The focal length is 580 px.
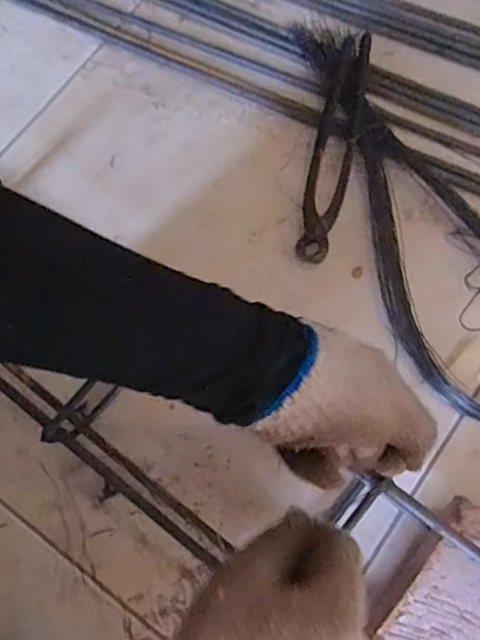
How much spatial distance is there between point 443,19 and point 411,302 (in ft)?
0.987

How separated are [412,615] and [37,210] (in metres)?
0.348

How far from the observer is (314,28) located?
0.594m

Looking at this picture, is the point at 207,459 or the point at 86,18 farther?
the point at 86,18

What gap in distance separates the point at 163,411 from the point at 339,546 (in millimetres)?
231

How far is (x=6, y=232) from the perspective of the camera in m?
0.282

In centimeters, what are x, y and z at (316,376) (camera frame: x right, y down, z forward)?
(3.8, 2.8, 28.9)

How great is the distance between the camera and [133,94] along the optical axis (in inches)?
23.65

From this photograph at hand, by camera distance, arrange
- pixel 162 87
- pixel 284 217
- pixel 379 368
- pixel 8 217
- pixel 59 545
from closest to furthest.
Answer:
pixel 8 217 < pixel 379 368 < pixel 59 545 < pixel 284 217 < pixel 162 87

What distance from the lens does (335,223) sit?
53.2 cm

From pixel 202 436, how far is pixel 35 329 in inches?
9.47

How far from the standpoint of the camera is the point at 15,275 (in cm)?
29.1

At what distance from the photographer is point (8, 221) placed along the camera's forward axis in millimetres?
280

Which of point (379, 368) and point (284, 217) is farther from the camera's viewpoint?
point (284, 217)

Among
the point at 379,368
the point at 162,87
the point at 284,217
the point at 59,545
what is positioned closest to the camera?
the point at 379,368

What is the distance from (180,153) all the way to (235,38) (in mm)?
143

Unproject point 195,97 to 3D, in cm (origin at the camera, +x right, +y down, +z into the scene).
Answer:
(-4.5, -22.2, 58.7)

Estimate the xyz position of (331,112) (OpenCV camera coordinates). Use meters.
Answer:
(0.087, -0.198, 0.556)

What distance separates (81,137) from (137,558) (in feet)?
1.283

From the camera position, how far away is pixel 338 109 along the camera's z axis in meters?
0.555

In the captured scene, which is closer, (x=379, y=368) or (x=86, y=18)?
(x=379, y=368)

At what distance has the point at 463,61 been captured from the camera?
57.7 centimetres

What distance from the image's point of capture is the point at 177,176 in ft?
1.852
